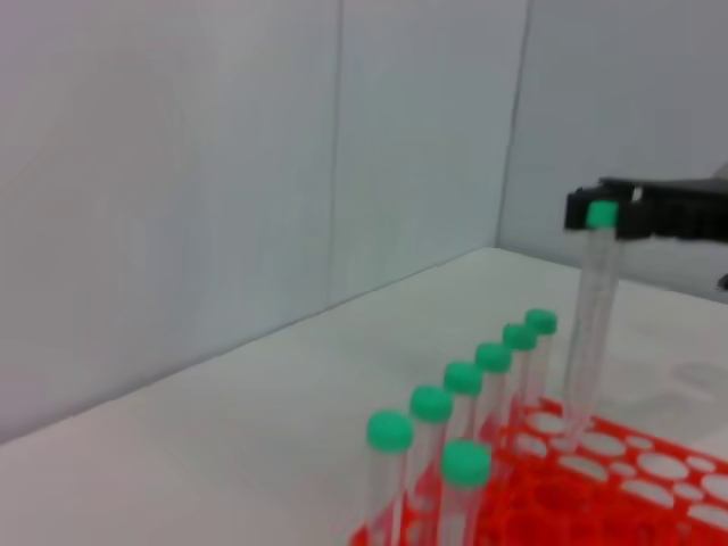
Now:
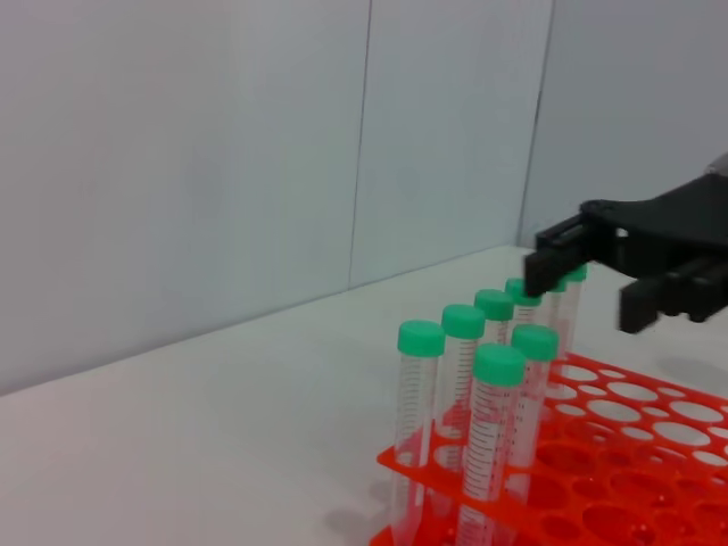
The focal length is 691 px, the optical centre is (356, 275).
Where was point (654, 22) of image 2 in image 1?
[631, 24]
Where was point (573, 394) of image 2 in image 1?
[544, 449]
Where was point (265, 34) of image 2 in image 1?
[235, 71]
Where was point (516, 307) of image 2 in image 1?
[486, 376]
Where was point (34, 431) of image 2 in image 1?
[15, 498]
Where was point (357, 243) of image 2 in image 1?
[336, 263]
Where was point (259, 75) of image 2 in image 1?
[230, 112]
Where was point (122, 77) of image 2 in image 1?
[88, 131]
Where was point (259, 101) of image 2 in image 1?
[231, 138]
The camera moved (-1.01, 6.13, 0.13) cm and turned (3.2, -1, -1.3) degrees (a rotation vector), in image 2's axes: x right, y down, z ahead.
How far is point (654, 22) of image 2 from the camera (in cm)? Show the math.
Match in image 1: (631, 24)
Lens distortion: small
With the camera's turn undone = (631, 24) rotated by (-3.2, 1, 1.3) degrees = (645, 72)
Shift in y = 72 − 22 = 50 px
Pixels from centre = 72 − 275 = -203 px
Depth = (focal length × move down − pixels from centre × move ahead) / shift = (691 × 6.13 − (-203) × 0.13) / 50 = (4235.83 − (-26.39)) / 50 = 4262.22 / 50 = 85.2 cm
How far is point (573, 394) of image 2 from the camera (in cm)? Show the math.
Match in image 1: (544, 449)
Lens distortion: small
With the camera's turn undone = (544, 449) rotated by (-3.2, 1, 1.3) degrees = (556, 496)
Shift in y = 496 − 394 = 102 px
Pixels from centre = 496 − 275 = 221 px
Depth = (focal length × move down − pixels from centre × move ahead) / shift = (691 × 6.13 − 221 × 0.13) / 102 = (4235.83 − 28.73) / 102 = 4207.1 / 102 = 41.2 cm
